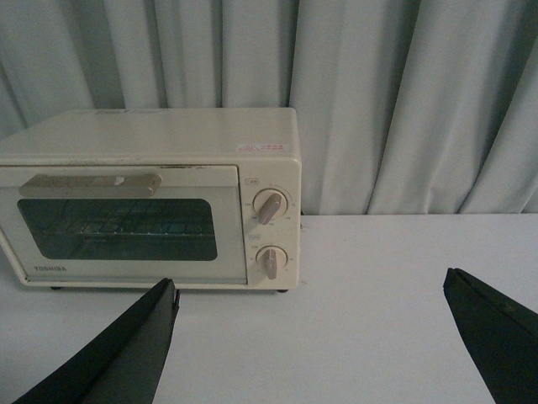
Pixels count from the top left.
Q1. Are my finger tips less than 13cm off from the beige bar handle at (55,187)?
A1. No.

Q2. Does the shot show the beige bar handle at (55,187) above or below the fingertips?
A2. Above.

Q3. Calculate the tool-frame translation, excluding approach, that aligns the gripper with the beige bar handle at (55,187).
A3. 21.8cm to the left, 7.7cm down.

